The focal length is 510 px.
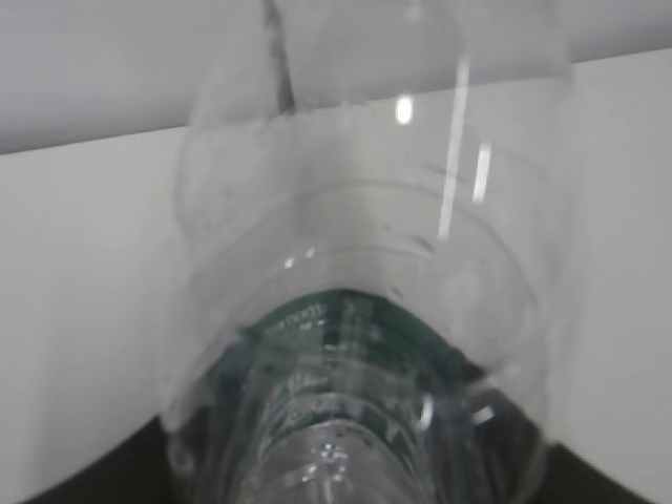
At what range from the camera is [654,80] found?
9.78 inches

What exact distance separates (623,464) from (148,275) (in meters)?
0.18

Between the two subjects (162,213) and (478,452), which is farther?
(162,213)

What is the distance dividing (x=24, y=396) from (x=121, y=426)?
3.9 centimetres

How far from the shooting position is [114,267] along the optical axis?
0.697 feet

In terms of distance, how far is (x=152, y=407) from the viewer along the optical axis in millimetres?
181

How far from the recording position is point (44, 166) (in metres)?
0.24

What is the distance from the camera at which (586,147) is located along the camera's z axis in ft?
0.75

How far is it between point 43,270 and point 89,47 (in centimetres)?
9.4

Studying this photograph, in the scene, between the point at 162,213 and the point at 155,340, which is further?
the point at 162,213

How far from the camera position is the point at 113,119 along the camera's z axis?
25.3 centimetres

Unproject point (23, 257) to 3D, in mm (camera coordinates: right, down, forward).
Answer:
(-131, 10, 218)

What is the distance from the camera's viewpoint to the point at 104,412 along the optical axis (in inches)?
7.13

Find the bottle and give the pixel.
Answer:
(357, 347)

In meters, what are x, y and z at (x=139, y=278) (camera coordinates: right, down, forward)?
(-0.079, 0.018, 0.209)

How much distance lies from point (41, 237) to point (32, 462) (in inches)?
3.65

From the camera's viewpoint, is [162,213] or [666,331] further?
[162,213]

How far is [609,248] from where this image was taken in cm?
20.2
